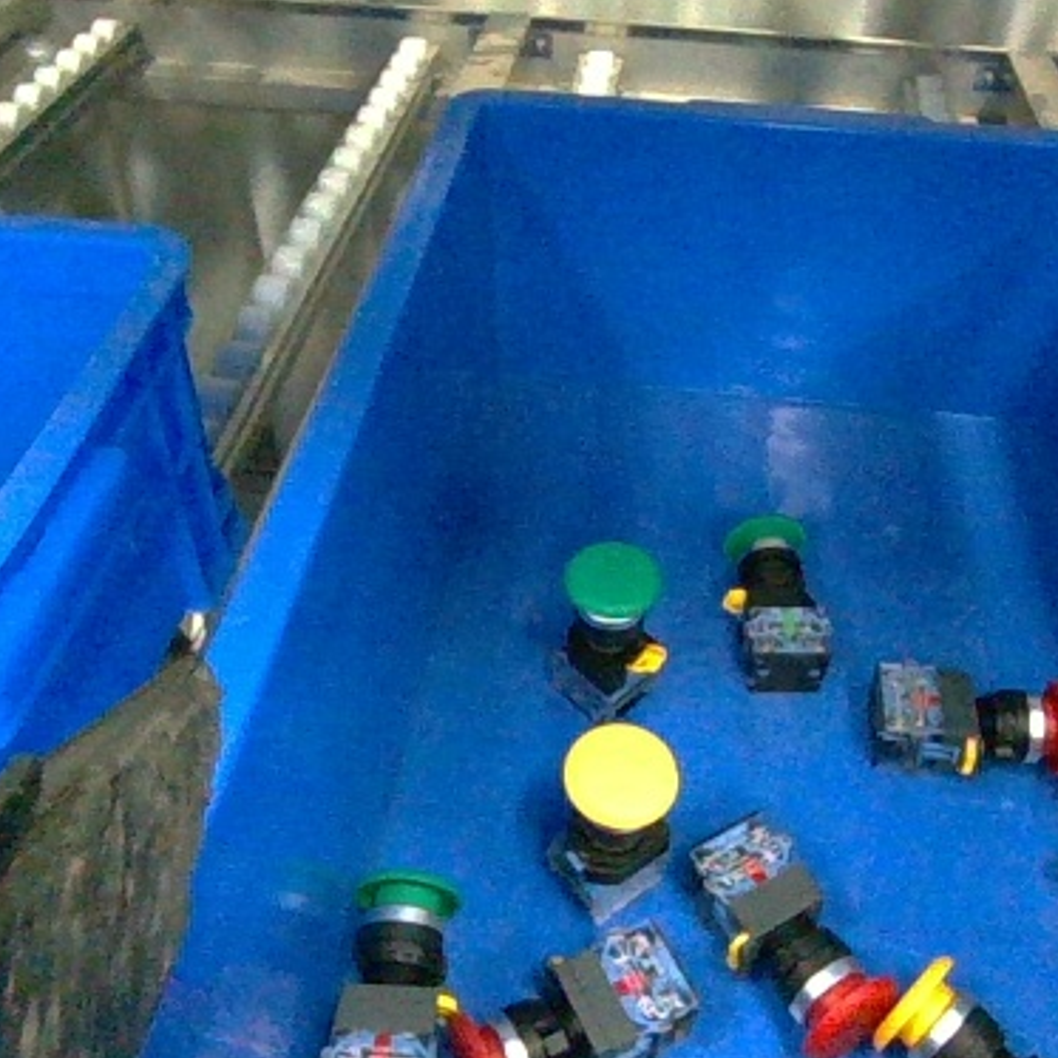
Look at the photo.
From this camera angle, which side of the yellow button at (619, 772) should you avoid searching to find the red cap at (846, 1016): right or left?
Left.
Starting at the red cap at (846, 1016) in the picture, which horizontal direction leads away from the yellow button at (619, 772), left or right?
Right.
